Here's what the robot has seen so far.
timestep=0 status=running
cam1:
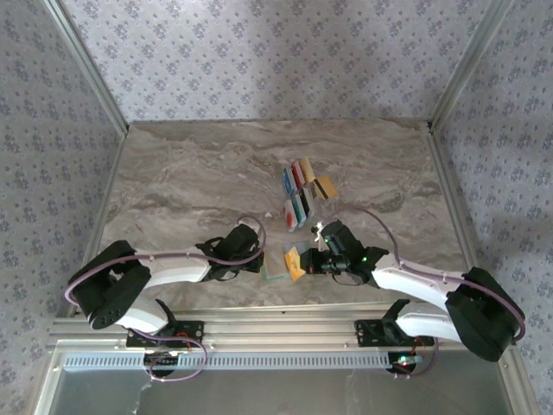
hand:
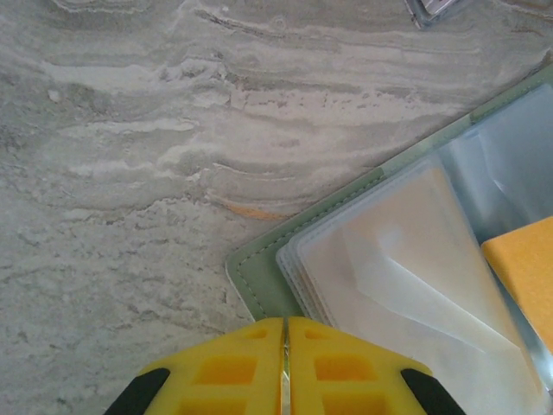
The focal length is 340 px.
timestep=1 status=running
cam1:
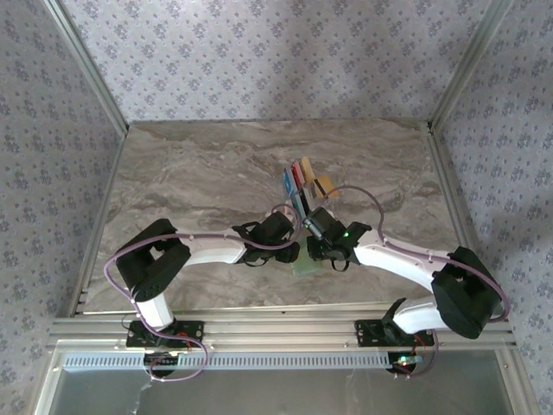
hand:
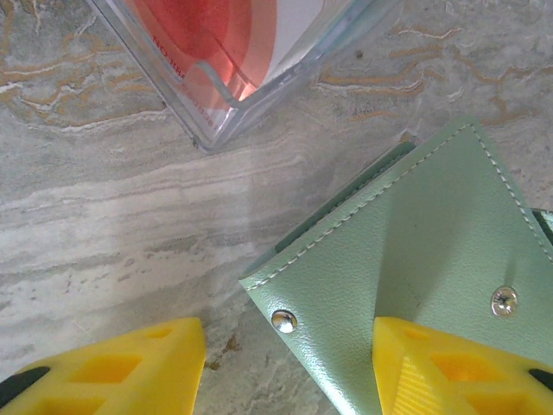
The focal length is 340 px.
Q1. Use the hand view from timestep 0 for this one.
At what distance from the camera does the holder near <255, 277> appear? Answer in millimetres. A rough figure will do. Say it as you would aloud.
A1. ninety-six millimetres

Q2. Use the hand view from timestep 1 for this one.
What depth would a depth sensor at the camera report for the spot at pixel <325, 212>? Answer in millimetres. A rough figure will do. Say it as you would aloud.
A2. one hundred six millimetres

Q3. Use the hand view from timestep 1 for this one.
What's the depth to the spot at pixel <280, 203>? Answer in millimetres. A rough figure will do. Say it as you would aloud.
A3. one hundred three millimetres

